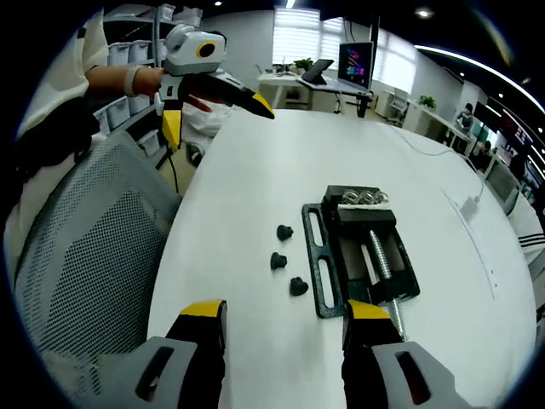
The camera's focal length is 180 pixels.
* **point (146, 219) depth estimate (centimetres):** 20.5
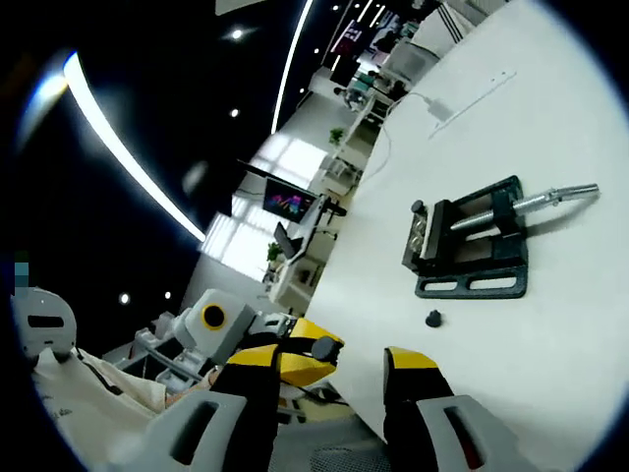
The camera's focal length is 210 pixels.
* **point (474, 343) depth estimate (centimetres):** 14.0
